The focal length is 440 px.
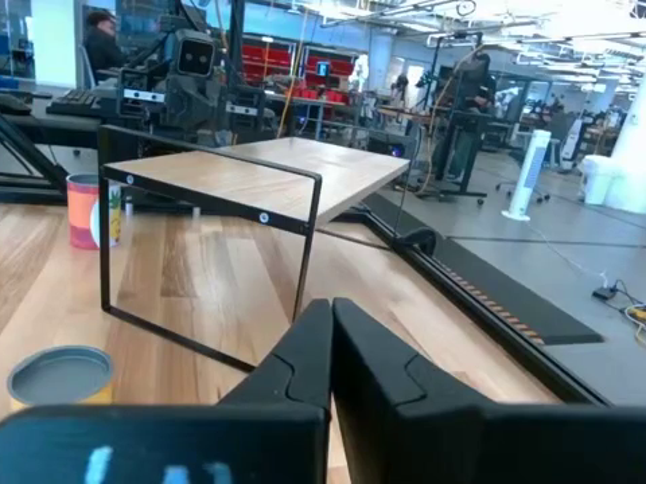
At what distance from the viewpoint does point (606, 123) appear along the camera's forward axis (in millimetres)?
4285

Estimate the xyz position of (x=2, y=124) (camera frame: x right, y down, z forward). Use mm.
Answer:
(-486, -179, 620)

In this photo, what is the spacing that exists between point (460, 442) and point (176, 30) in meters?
0.600

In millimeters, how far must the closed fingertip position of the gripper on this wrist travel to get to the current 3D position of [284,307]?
379

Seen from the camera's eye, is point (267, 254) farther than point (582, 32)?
No

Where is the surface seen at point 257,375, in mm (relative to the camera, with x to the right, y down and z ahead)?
(-10, 20, 65)

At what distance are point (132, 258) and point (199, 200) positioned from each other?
0.244 metres

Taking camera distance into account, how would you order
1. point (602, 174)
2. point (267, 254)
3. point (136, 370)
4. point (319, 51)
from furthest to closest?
1. point (602, 174)
2. point (319, 51)
3. point (267, 254)
4. point (136, 370)

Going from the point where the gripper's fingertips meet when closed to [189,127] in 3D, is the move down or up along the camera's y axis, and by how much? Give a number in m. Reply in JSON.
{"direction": "up", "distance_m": 0.159}

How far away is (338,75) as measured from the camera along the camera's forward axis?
3.720 metres

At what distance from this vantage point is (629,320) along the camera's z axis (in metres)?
2.623

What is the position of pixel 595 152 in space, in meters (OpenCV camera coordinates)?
(2.583, -0.852, 4.369)

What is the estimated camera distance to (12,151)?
0.647m

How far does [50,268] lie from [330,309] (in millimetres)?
489

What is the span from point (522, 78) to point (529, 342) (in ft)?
13.959

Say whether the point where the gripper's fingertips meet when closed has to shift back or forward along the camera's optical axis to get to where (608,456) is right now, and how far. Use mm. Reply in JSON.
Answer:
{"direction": "back", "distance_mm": 72}

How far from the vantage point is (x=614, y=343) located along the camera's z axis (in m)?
2.331

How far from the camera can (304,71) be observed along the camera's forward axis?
3.652 m

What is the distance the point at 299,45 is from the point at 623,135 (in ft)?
9.958

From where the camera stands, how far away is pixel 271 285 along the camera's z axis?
0.525 m

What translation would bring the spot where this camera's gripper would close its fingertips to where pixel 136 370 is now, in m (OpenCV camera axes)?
(-0.154, 0.086, 0.235)

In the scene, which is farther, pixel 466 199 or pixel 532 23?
pixel 466 199

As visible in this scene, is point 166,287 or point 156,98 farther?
point 156,98

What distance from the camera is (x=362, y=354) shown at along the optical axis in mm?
76

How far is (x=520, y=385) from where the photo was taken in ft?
1.383

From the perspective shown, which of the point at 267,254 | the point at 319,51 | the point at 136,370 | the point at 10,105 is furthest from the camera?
the point at 319,51

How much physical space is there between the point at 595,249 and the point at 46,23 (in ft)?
14.362
